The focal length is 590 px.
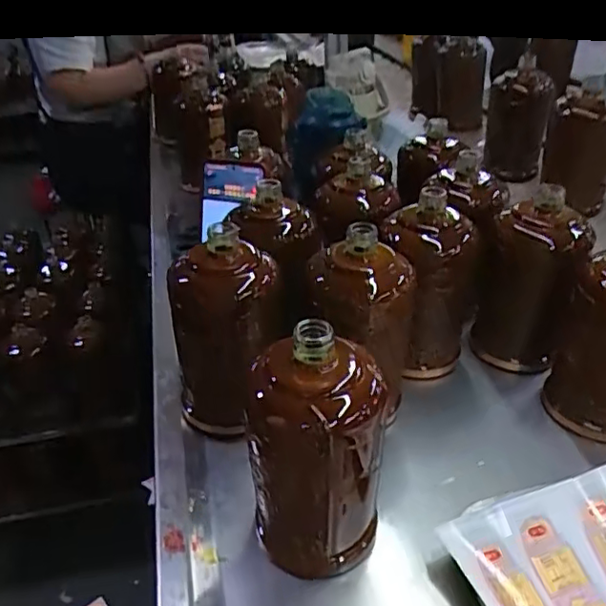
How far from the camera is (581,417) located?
537 mm

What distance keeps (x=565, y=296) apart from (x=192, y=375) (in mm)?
380

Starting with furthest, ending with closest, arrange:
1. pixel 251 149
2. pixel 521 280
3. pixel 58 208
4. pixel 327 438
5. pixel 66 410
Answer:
pixel 58 208, pixel 66 410, pixel 251 149, pixel 521 280, pixel 327 438

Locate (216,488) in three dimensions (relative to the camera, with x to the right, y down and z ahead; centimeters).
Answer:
(-7.0, 15.0, 47.8)

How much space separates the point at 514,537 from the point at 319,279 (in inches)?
9.47

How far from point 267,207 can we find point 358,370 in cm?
25.8

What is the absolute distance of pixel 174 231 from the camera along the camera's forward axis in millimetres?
876

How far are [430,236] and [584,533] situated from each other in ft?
0.90

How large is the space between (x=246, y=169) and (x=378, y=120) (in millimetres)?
548

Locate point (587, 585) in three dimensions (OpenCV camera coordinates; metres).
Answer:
(0.191, 0.190, 0.397)

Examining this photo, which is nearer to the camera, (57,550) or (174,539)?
(174,539)

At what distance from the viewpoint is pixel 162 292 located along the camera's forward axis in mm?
814

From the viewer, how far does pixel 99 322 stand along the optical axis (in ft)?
3.45

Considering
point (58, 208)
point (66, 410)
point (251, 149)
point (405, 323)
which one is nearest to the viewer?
point (405, 323)

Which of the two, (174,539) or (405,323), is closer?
(174,539)

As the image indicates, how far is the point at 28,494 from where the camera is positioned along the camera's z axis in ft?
3.77

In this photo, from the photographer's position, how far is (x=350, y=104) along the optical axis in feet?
2.63

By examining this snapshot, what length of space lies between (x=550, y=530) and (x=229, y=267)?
1.004 feet

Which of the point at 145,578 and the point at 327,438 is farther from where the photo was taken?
the point at 145,578

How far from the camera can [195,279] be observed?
1.515 feet

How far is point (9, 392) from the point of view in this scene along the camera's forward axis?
1.06 meters

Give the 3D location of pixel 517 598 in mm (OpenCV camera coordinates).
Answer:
(139, 192, 382)

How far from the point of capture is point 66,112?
1.32 meters
